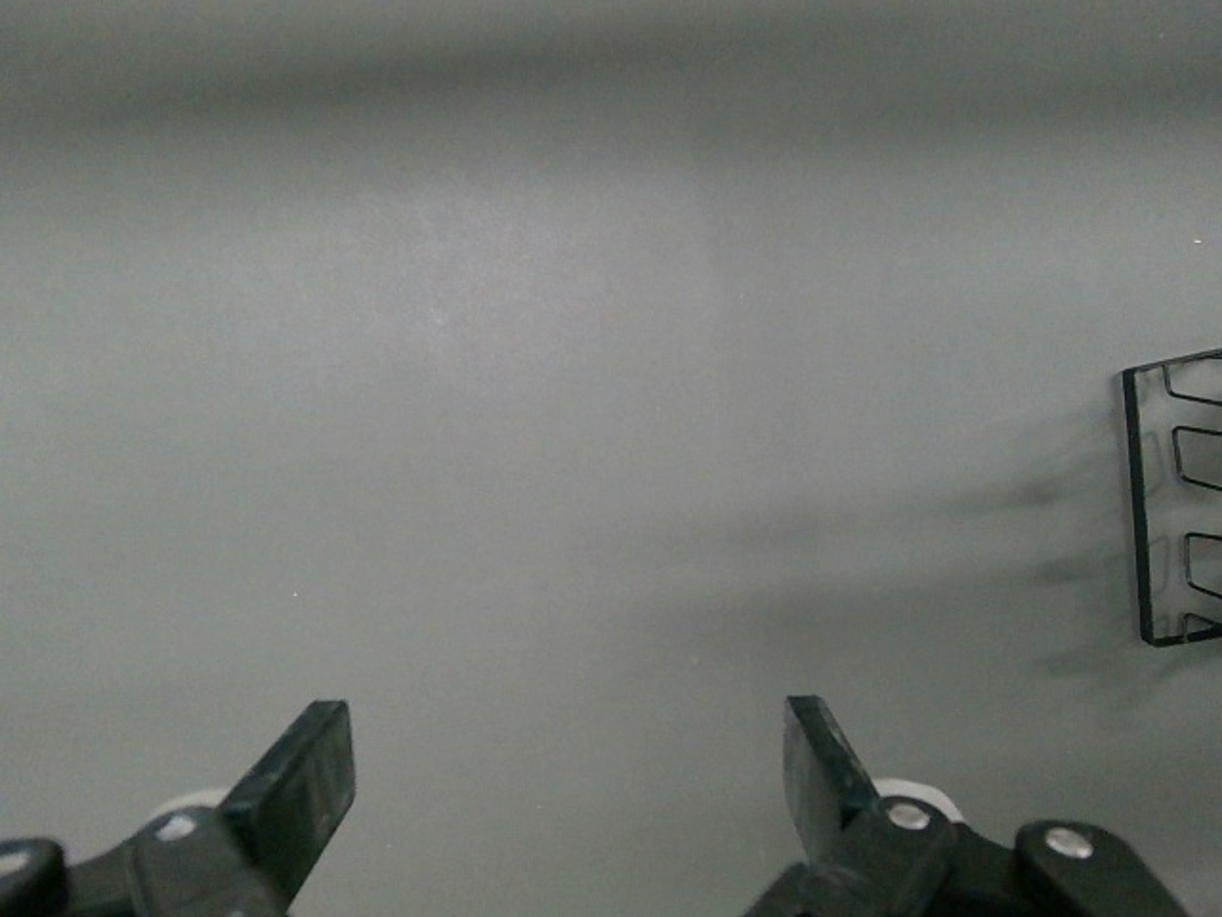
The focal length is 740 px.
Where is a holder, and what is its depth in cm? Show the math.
Pixel: (1167, 495)
Opposite edges: (1170, 360), (1170, 644)
Apparent size = 644 - 360 = 284 px
Physical size ≈ 23.1 cm
Depth = focal length × physical size / apparent size = 740 × 23.1 / 284 = 60.2 cm
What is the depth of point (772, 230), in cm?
55.7
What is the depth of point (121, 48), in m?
0.540
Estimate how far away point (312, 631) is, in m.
0.601
